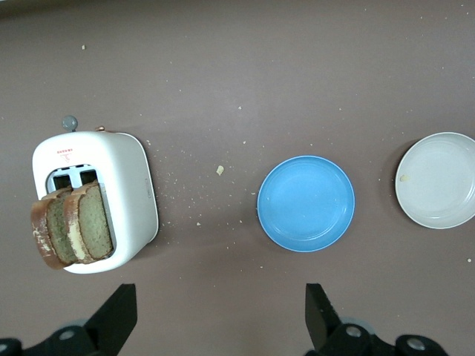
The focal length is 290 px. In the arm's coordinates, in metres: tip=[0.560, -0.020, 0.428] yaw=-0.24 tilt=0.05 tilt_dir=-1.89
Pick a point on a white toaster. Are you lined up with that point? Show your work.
White toaster: at (127, 185)
Going straight down, the gripper lands at: (235, 183)
Offset right in the image ≈ -0.171 m
Offset up in the image ≈ 0.019 m
Image right, in the arm's axes = (cos(yaw), sin(yaw)) = (cos(-0.24), sin(-0.24)) = (0.971, -0.238)
Image up, in the arm's axes = (-sin(yaw), cos(yaw)) = (0.238, 0.971)
Move = offset right × image right + offset up × image up = -0.171 × (0.971, -0.238) + 0.019 × (0.238, 0.971) = (-0.162, 0.059) m
Goal = tip + move = (0.560, -0.020) + (-0.162, 0.059) = (0.398, 0.039) m
Length of the move = √((-0.162)² + 0.059²) = 0.172 m
Lined up (within 0.02 m)? 0.172 ≥ 0.02, so no
